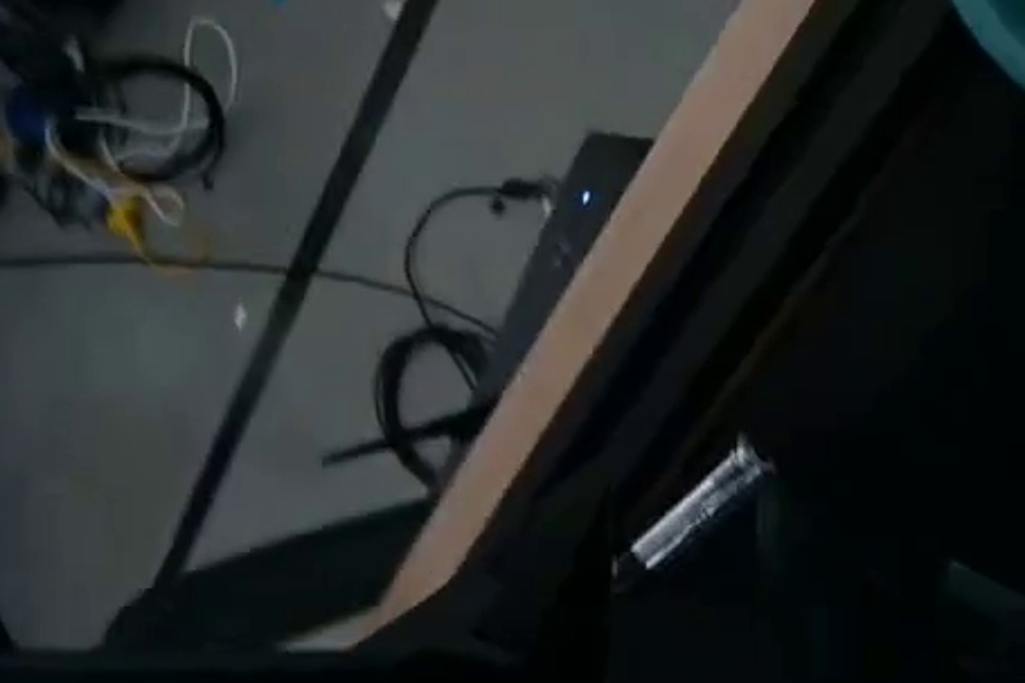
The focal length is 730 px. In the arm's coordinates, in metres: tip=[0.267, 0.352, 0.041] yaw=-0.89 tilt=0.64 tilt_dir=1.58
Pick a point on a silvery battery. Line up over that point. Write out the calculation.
Silvery battery: pixel (694, 510)
Where the gripper would land: (747, 478)
Gap right in the picture: about -0.011 m
Gap up in the picture: about -0.007 m
Picture right, in the arm's axes = (cos(yaw), sin(yaw)) = (cos(-0.89), sin(-0.89)) = (0.629, -0.777)
Picture up, in the arm's axes = (-sin(yaw), cos(yaw)) = (0.777, 0.629)
Move = gap right * picture right + gap up * picture up = -0.011 * (0.629, -0.777) + (-0.007) * (0.777, 0.629) = (-0.012, 0.004) m
New position = tip + move = (0.267, 0.352) + (-0.012, 0.004) = (0.255, 0.356) m
Distance to move = sqrt((-0.012)^2 + 0.004^2) = 0.013 m
Already lined up (within 0.02 m)? 0.013 < 0.02, so yes
